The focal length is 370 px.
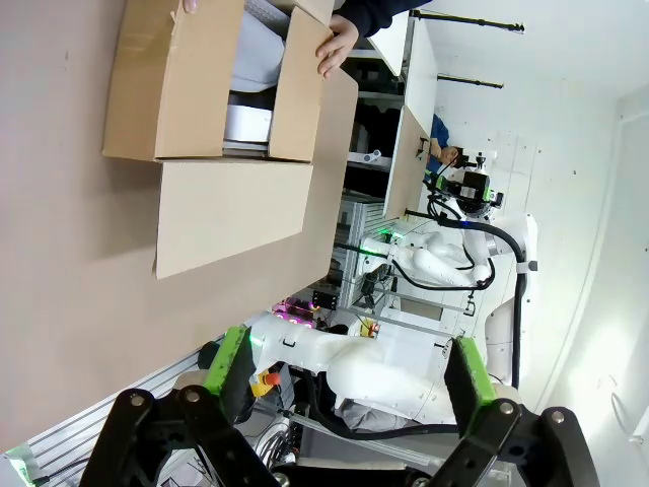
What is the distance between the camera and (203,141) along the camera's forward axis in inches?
14.80

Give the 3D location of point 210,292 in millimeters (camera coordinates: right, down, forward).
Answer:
(-198, 76, 616)

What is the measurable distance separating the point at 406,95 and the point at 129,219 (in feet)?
5.429

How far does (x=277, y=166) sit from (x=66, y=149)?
11.73 inches

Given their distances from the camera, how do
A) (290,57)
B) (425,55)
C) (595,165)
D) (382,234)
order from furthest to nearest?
(595,165) > (382,234) > (425,55) > (290,57)

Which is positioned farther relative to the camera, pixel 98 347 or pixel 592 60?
pixel 592 60

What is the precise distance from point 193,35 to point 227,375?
340mm

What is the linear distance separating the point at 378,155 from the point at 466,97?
2.142 metres

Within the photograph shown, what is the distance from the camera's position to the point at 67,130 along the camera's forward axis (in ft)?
1.006

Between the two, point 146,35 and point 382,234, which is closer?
point 146,35

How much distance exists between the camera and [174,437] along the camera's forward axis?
0.307ft

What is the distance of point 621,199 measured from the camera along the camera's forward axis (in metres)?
2.576

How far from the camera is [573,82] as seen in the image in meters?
2.759

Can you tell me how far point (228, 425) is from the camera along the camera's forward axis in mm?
83

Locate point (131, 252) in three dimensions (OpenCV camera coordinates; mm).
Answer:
(-252, 4, 436)

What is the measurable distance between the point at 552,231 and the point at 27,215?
12.711ft

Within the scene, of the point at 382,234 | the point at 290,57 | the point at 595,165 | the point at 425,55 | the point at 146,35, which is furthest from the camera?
the point at 595,165

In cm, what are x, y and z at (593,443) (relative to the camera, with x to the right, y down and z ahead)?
(209.0, 151.5, 202.1)

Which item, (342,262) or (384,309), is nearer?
(342,262)

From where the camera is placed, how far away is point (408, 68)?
169.8cm

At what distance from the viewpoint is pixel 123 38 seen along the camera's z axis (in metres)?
0.319

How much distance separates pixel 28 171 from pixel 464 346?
39.3cm

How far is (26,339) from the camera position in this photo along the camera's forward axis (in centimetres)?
30.1
